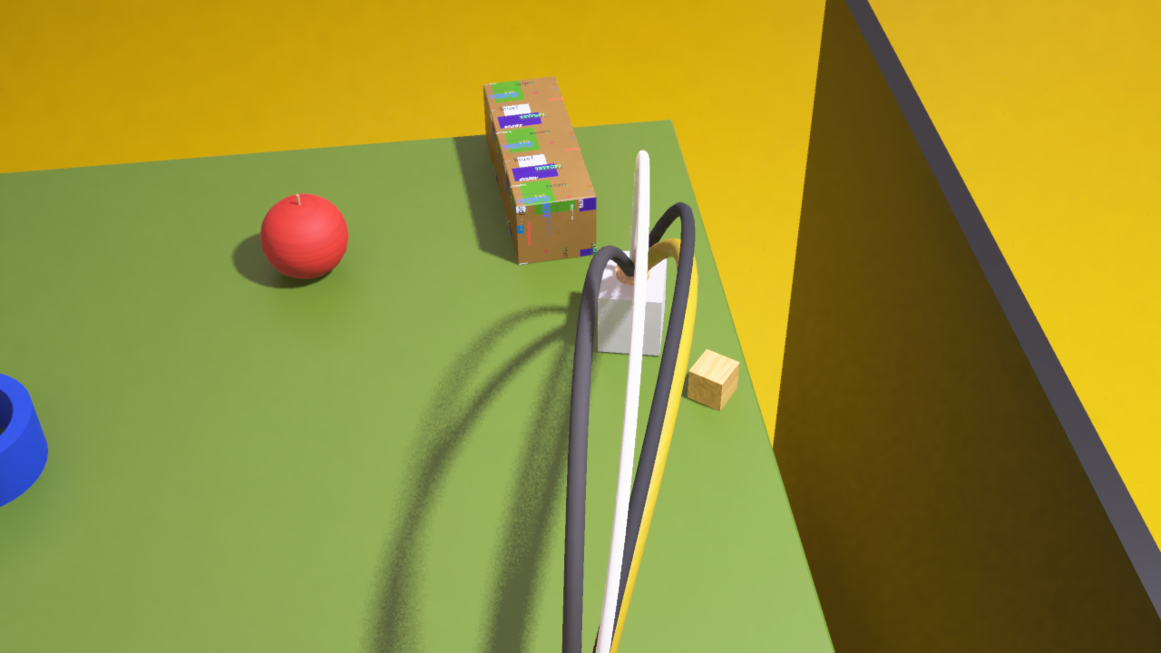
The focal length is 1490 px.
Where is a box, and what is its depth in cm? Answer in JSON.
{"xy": [540, 170], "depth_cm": 128.6}
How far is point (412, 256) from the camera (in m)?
1.303
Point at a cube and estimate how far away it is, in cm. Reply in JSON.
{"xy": [713, 379], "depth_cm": 114.6}
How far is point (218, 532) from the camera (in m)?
1.075
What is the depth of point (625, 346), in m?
1.203
